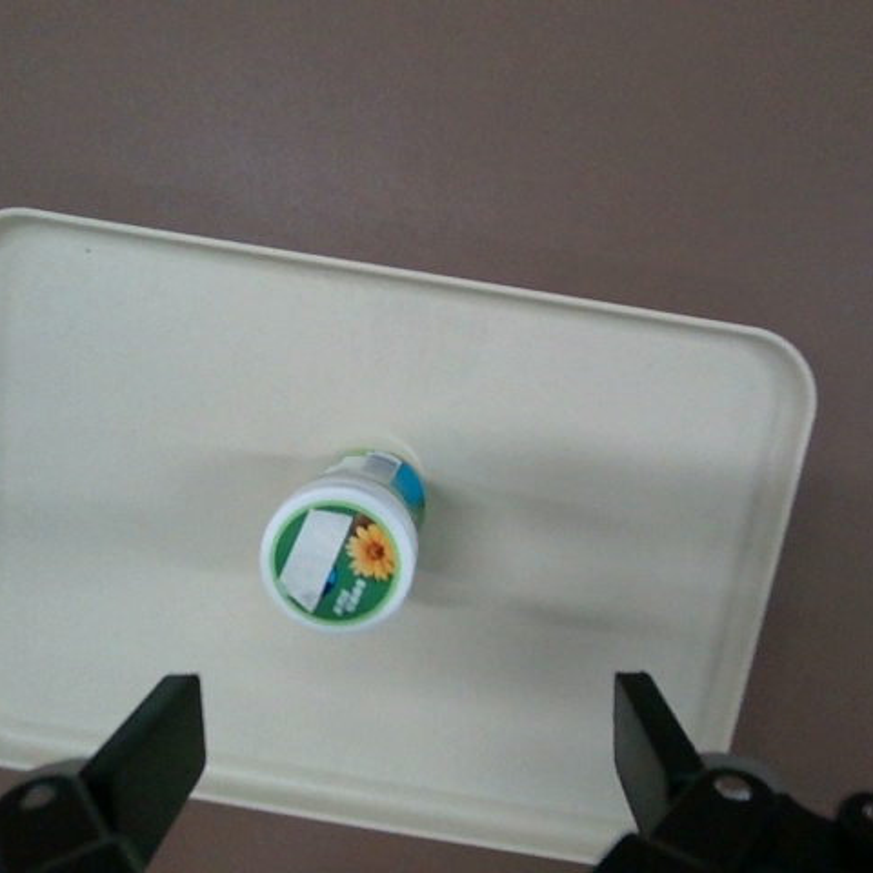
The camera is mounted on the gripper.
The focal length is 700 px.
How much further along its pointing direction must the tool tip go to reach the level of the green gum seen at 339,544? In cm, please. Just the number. 9.1
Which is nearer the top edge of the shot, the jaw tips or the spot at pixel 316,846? the jaw tips
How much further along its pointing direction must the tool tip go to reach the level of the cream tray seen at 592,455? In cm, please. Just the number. 16.9
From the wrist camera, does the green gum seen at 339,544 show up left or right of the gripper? left
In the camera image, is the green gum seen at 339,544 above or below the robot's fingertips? above
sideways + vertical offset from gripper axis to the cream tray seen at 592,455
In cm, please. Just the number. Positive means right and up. 7.1, 2.4
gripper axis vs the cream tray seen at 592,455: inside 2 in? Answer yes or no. no
